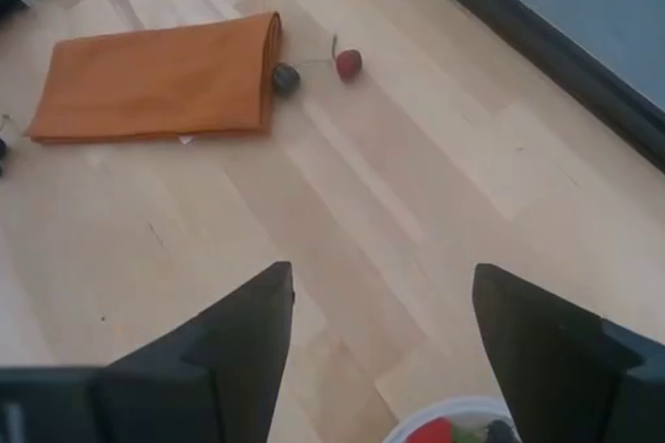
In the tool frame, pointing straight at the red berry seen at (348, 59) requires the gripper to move up.
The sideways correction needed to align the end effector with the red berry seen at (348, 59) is 7 mm left.
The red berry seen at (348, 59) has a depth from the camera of 337 mm.
